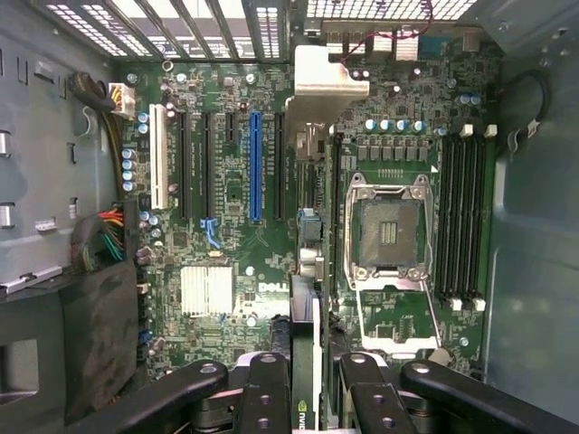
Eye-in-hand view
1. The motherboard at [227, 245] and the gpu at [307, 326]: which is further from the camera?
Measured from the camera, the farther of the motherboard at [227, 245] and the gpu at [307, 326] is the motherboard.
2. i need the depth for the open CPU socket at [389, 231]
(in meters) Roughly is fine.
The depth of the open CPU socket at [389, 231] is 0.31m.
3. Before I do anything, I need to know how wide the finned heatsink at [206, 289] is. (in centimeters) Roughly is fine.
From the image, the width of the finned heatsink at [206, 289] is estimated at 4cm.
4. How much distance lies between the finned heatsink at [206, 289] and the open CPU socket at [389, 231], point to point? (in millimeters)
The actual distance between the finned heatsink at [206, 289] and the open CPU socket at [389, 231] is close to 168mm.
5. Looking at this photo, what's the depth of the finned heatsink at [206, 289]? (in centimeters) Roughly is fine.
The finned heatsink at [206, 289] appears at a camera distance of 31cm.
